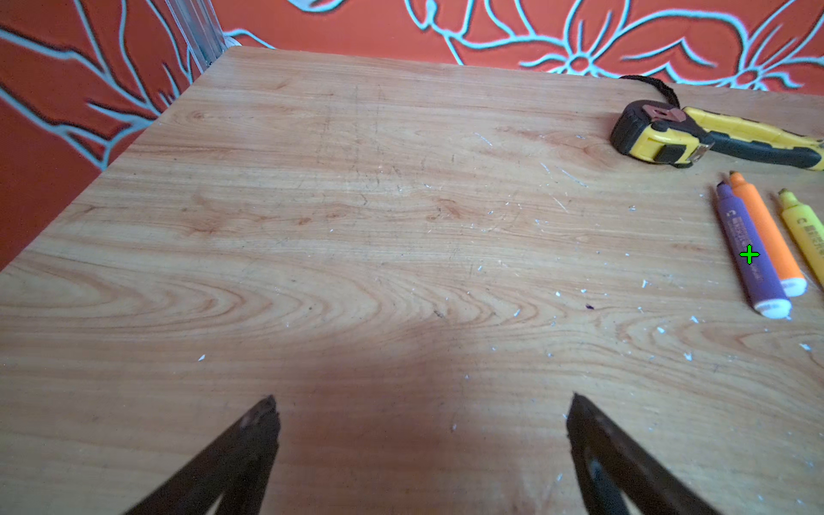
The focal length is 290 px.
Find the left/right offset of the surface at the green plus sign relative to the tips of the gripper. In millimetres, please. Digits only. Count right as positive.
240
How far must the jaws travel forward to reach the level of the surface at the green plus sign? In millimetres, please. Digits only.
118
